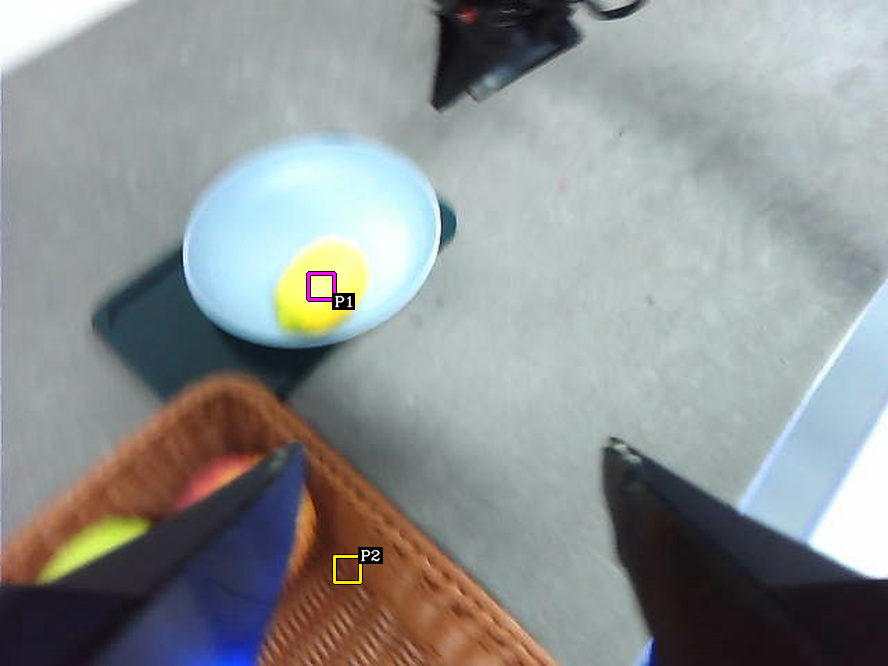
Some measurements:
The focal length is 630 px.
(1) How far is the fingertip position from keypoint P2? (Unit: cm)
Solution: 28.9 centimetres
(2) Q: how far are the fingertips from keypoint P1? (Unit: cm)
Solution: 34.3 centimetres
